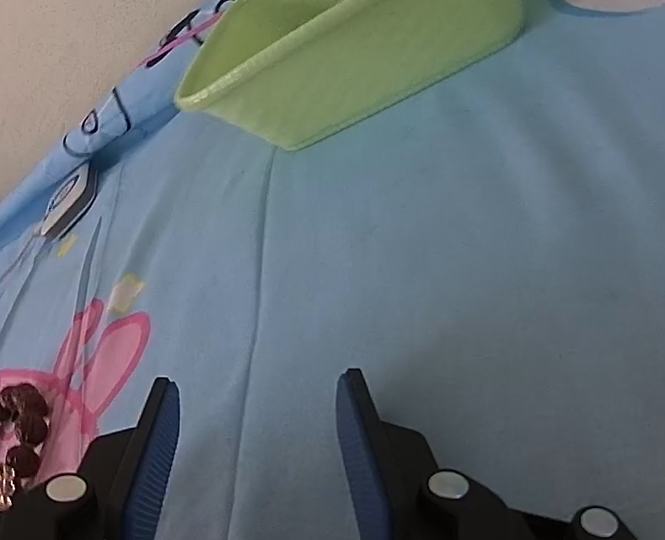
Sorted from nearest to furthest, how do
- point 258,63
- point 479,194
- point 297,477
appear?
point 297,477
point 479,194
point 258,63

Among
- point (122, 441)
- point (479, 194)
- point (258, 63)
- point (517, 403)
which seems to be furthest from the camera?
point (258, 63)

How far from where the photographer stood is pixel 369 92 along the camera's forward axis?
207 millimetres

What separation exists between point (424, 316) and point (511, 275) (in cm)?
2.6

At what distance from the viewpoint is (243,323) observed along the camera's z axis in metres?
0.185

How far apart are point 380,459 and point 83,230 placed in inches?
13.43

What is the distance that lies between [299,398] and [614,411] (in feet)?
0.290

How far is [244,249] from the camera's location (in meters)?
0.213

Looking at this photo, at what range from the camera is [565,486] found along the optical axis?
0.093 m

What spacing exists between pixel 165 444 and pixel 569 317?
9.6cm

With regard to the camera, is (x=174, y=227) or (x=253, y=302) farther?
(x=174, y=227)

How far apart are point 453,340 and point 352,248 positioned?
2.23 inches

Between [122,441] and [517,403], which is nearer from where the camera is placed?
[122,441]

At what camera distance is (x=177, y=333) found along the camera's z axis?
0.205 metres

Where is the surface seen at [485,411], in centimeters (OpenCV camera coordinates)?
(3.6, 3.3, 11.5)

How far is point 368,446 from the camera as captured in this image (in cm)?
9.1

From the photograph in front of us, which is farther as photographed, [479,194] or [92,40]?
[92,40]

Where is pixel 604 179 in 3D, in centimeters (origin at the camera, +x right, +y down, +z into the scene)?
(7.8, -2.5, 13.1)

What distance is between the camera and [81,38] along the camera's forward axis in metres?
0.372

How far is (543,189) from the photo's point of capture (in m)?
0.143

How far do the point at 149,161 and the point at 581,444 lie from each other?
33.2cm

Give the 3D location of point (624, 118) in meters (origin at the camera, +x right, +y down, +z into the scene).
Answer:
(0.092, -0.045, 0.137)

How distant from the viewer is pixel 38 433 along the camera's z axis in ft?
0.692
